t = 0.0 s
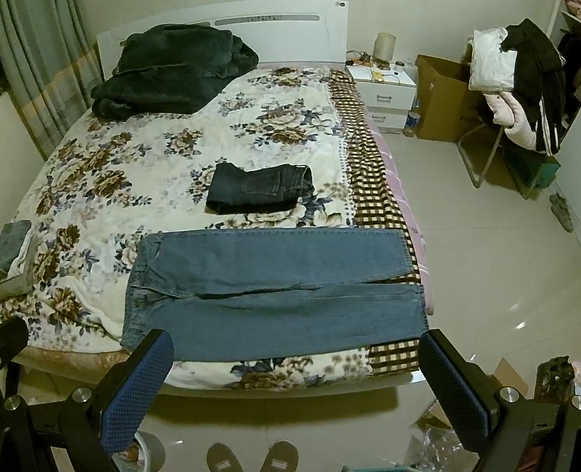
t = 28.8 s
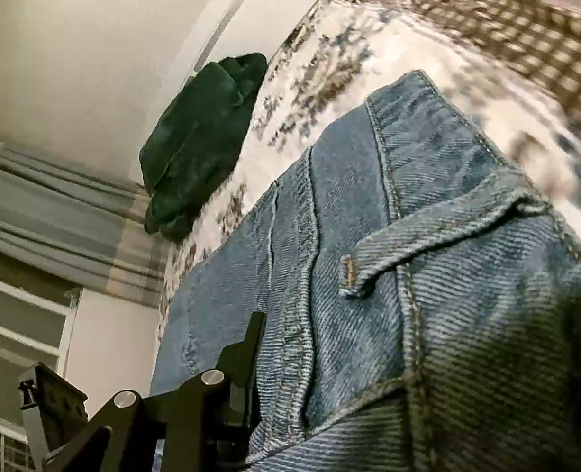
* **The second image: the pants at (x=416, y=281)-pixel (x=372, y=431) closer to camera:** Pixel (x=372, y=431).
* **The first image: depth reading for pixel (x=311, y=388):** 47 cm.
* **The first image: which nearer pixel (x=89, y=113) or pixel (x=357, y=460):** Pixel (x=357, y=460).
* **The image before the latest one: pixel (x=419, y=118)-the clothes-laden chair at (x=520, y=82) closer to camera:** The clothes-laden chair at (x=520, y=82).
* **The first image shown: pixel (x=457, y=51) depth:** 158 cm.
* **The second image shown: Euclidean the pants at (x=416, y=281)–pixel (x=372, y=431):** 5 cm.
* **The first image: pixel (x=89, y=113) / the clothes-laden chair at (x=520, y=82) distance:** 236 cm.
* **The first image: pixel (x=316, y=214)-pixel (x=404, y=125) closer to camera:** Pixel (x=316, y=214).
